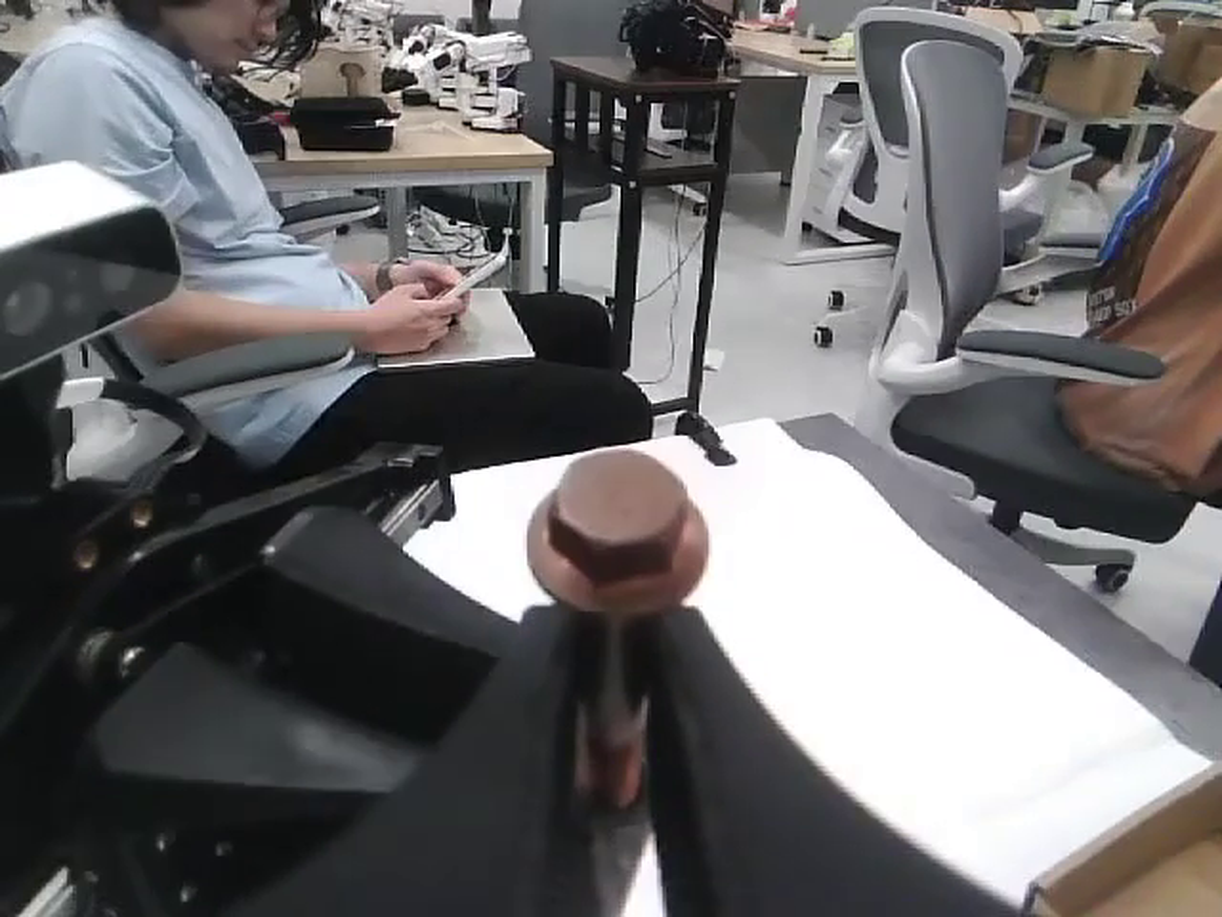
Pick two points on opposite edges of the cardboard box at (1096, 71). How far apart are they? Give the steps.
Actual size ≈ 20.4 cm
Edges: (1096, 46), (1096, 115)
Apparent size = 115 − 46 = 69 px
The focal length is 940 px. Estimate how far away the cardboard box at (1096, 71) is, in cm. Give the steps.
Distance from the camera = focal length × actual size / apparent size = 940 × 20.4 / 69 = 277.9 cm
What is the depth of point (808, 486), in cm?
75.9
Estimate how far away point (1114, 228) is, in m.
1.456
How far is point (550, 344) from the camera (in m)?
1.438
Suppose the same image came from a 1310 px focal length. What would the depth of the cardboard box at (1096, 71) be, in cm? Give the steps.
Distance from the camera = focal length × actual size / apparent size = 1310 × 20.4 / 69 = 387.3 cm
